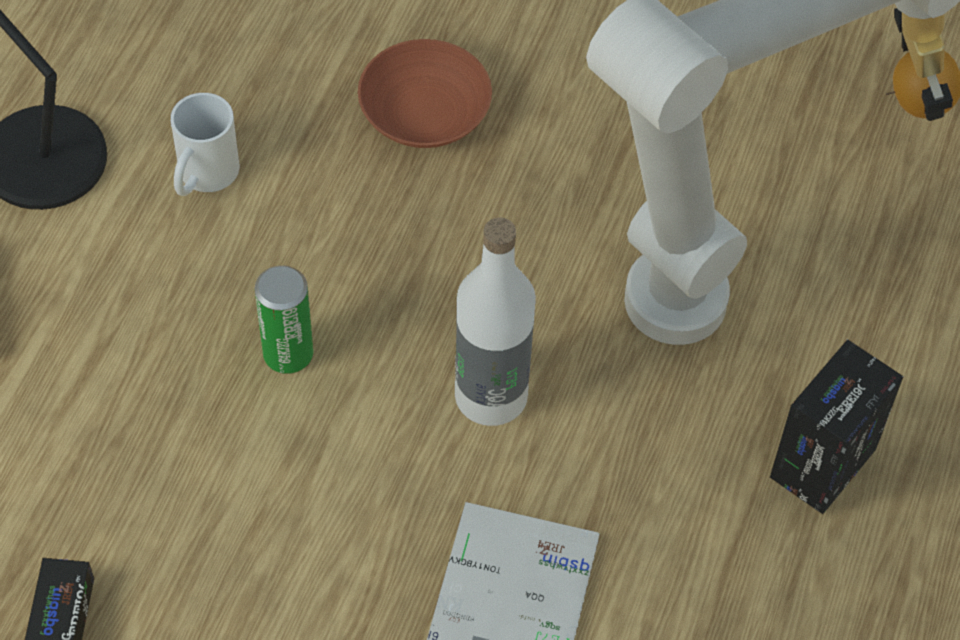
**Question:** what is distance of the point at (525, 289) to the camera
**Answer:** 2.03 metres

**Question:** Looking at this photo, would you say the bowl seen at (424, 93) is nearer to the camera than the bottle seen at (494, 332)?
**Answer:** no

**Question:** Is the box seen at (835, 426) nearer to the point the photo was taken from than the point at (836, 106)?
**Answer:** yes

**Question:** depth from camera for the point at (582, 246)
**Answer:** 2.32 metres

**Question:** For this image, determine the depth of the mug seen at (204, 144).
**Answer:** 2.27 metres

